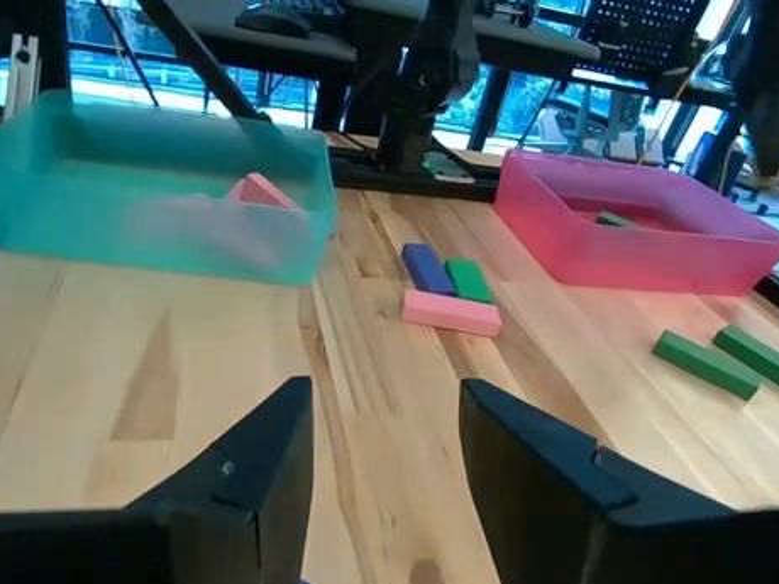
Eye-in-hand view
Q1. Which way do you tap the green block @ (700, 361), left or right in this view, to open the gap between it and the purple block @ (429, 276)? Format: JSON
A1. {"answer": "right"}

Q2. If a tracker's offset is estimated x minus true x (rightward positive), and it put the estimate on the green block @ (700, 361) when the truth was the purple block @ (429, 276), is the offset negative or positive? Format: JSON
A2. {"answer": "positive"}

